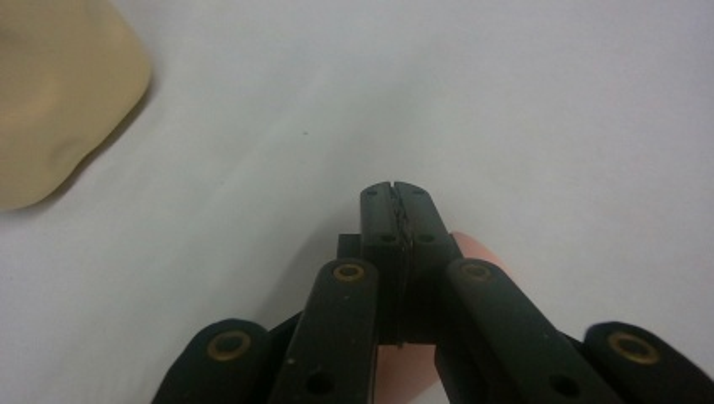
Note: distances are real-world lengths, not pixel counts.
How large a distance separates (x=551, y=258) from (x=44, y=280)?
7.04 inches

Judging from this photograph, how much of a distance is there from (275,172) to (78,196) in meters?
0.076

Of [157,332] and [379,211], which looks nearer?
[379,211]

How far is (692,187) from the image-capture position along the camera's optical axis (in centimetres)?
13.0

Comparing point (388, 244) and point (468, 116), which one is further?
point (468, 116)

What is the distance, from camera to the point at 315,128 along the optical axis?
5.63 inches

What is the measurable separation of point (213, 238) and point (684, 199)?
16.9cm

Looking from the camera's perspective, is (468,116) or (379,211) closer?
(379,211)

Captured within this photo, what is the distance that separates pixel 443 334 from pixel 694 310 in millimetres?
102

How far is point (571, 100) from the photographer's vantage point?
142mm

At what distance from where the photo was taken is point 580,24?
0.152 metres

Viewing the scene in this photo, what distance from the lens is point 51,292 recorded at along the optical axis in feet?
0.421

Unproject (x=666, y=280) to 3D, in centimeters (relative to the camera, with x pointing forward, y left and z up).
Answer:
(12.1, -10.3, -2.6)

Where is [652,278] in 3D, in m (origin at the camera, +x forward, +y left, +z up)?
(0.122, -0.099, -0.026)

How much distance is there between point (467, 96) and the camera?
5.68 inches

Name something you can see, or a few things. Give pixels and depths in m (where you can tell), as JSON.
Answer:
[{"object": "white table", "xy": [546, 127], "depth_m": 0.139}, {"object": "pink handle", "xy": [477, 249]}]

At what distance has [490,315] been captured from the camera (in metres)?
0.061

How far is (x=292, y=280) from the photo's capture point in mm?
126
